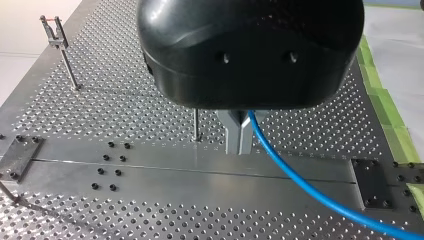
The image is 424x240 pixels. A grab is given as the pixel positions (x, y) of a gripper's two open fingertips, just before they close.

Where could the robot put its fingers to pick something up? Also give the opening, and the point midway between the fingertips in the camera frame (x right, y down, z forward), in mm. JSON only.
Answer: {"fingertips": [[39, 31], [66, 25]], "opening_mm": 46, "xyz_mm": [-294, -179, 556]}

